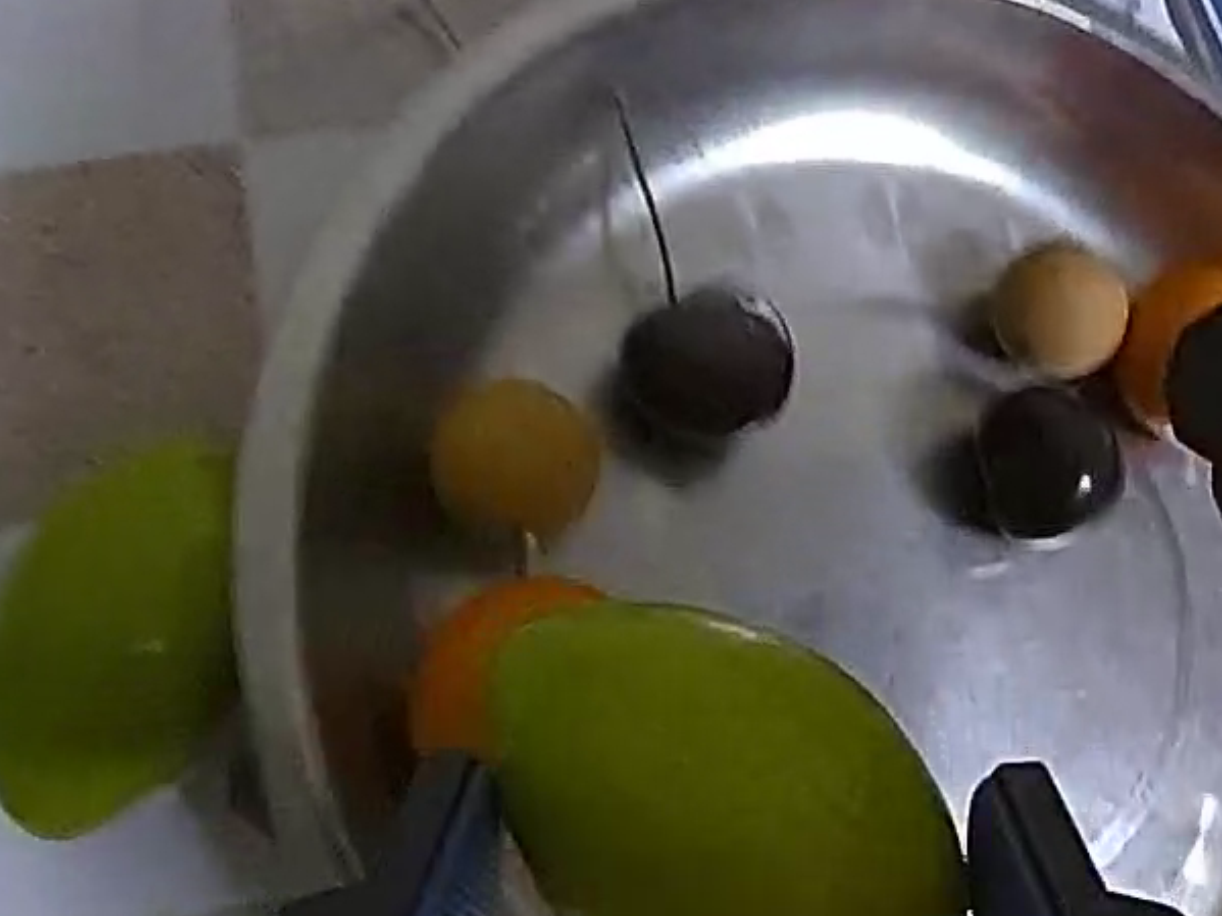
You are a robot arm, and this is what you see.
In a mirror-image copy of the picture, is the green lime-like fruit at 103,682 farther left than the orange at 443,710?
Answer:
no
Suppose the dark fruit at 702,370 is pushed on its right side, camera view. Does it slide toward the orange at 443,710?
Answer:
yes
